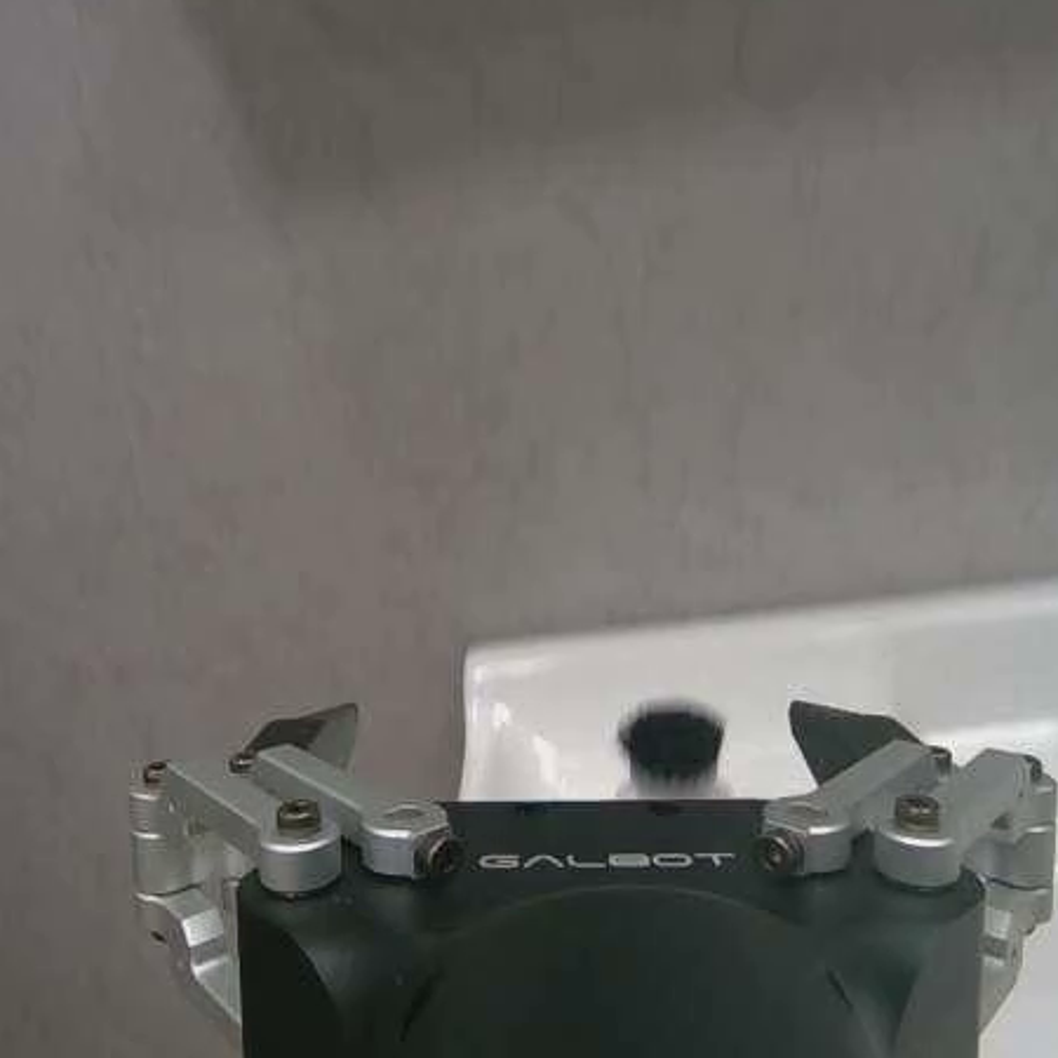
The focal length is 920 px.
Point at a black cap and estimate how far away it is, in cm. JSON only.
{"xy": [671, 744], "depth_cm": 27.4}
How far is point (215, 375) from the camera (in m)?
0.450
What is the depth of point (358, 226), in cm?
41.9
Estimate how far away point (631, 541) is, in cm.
47.1
